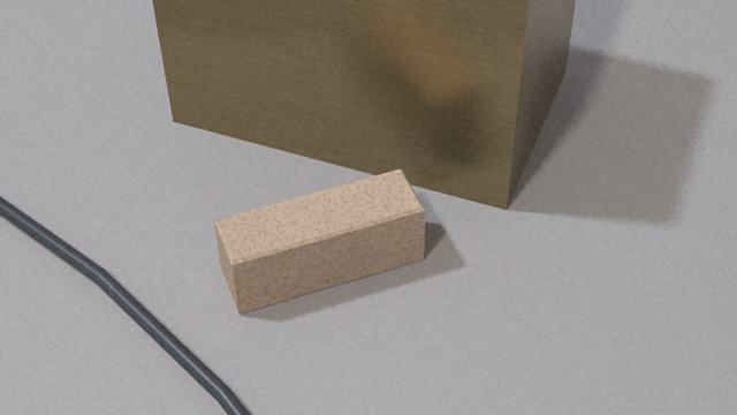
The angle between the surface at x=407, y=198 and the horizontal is 0 degrees.
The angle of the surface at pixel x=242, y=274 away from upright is 0 degrees.
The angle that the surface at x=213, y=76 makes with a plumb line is 0 degrees.
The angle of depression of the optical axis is 46 degrees.
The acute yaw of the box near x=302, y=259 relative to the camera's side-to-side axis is 21 degrees.
